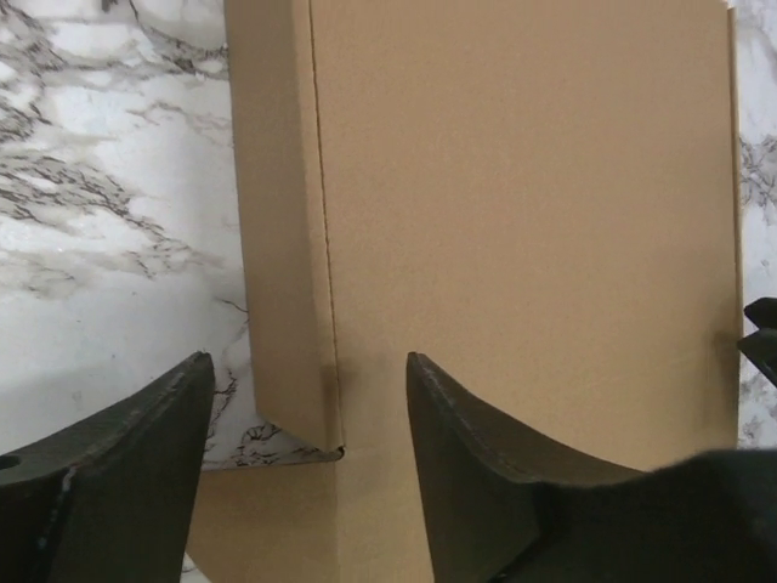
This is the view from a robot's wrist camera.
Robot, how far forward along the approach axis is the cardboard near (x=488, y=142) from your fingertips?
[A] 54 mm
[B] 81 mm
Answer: B
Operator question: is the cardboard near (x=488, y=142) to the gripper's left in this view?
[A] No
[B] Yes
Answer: A
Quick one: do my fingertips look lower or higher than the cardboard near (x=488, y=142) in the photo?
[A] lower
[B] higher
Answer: A
